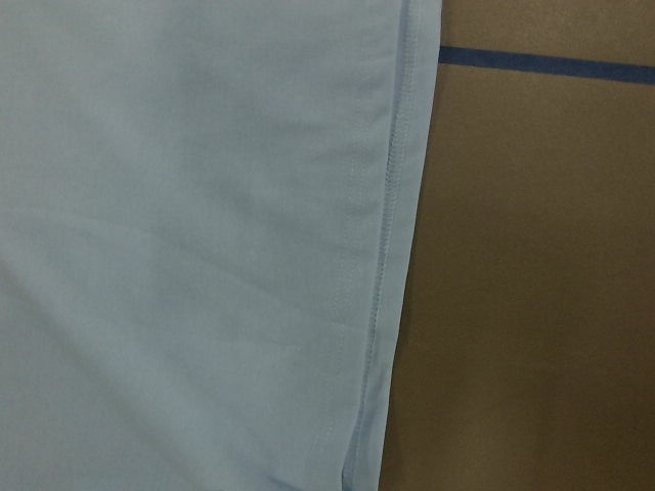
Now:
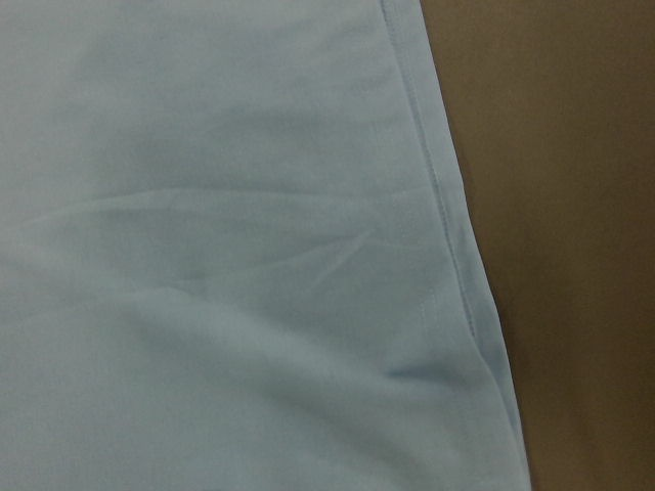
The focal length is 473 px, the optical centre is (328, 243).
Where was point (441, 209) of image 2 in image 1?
[370, 352]
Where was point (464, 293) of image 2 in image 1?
[360, 434]
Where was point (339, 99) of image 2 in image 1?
[320, 213]
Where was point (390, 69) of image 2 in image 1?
[375, 204]
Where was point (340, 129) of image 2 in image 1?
[310, 241]
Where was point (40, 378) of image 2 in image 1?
out of view
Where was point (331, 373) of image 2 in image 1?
[221, 457]
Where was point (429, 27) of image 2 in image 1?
[425, 179]
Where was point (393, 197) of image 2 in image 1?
[333, 324]
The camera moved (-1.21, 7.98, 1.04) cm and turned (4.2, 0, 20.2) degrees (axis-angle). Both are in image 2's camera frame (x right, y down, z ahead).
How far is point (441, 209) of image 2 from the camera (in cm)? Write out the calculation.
Same point in image 1: (370, 352)
Lens distortion: small
Without the rotation = (370, 352) rotated by (-4.2, 0, -20.2) degrees = (413, 367)
Disparity in y = 367 - 209 = 158 px
Pixels from centre = 367 - 243 = 124 px
Depth = (focal length × move down - pixels from centre × move ahead) / disparity = (473 × 7.98 - 124 × 1.04) / 158 = (3774.54 - 128.96) / 158 = 3645.58 / 158 = 23.1 cm
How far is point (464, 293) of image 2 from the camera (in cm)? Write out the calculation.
Same point in image 1: (360, 434)
Lens distortion: small
Without the rotation = (360, 434) rotated by (-4.2, 0, -20.2) degrees = (433, 451)
Disparity in y = 451 - 293 = 158 px
Pixels from centre = 451 - 243 = 208 px
Depth = (focal length × move down - pixels from centre × move ahead) / disparity = (473 × 7.98 - 208 × 1.04) / 158 = (3774.54 - 216.32) / 158 = 3558.22 / 158 = 22.5 cm
